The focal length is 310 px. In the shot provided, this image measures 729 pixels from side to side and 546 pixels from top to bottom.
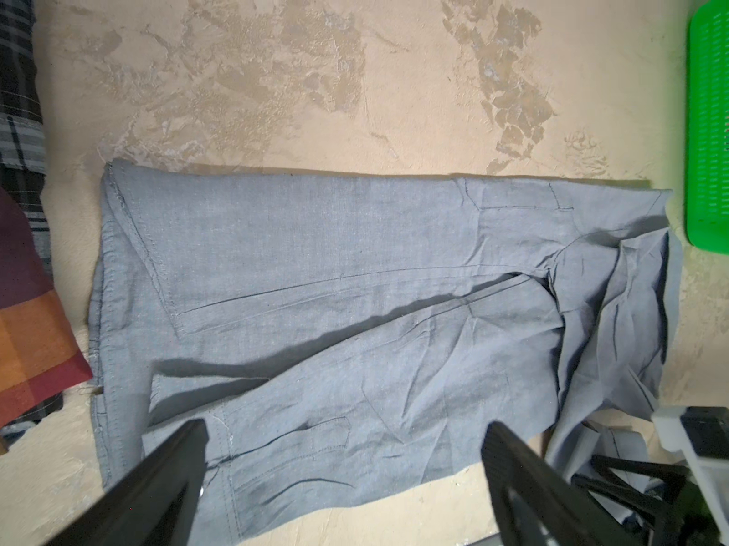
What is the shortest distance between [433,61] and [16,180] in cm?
32.2

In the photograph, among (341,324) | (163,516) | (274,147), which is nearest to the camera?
(163,516)

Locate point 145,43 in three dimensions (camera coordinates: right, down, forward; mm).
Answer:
(-153, -150, 199)

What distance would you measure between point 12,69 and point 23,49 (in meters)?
0.015

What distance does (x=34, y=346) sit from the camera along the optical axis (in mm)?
144

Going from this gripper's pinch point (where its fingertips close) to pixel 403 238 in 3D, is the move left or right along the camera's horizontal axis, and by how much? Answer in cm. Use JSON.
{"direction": "right", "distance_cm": 4.2}

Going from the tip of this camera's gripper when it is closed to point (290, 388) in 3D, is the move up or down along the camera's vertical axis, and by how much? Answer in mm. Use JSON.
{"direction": "down", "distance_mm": 34}

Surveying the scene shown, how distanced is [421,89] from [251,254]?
0.685 feet

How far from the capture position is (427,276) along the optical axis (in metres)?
0.291

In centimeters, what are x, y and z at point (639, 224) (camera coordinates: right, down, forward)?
(33.3, -5.6, 39.5)

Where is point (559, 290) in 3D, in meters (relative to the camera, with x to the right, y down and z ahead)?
(0.203, 0.016, 0.336)

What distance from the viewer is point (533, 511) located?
0.076 m

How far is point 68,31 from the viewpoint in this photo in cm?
18.2

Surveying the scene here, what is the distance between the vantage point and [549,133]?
349 mm

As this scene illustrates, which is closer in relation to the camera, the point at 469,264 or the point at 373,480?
the point at 373,480

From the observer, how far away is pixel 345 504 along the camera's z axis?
0.868 ft

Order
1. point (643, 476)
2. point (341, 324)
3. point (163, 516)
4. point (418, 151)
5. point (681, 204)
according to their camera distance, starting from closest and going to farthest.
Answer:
point (163, 516), point (341, 324), point (418, 151), point (643, 476), point (681, 204)

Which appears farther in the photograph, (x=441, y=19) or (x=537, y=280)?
(x=537, y=280)

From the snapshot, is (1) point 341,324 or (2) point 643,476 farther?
(2) point 643,476

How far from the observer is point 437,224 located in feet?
0.956

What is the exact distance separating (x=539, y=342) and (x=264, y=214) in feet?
0.991

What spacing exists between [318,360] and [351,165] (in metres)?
0.155

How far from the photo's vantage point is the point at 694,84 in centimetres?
42.7

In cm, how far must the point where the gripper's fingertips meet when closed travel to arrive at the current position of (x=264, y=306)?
15.9

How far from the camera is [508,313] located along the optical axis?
1.029ft

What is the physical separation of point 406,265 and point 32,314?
0.248m

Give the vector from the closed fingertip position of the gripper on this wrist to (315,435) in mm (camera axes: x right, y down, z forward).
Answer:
(-35, 78, 161)
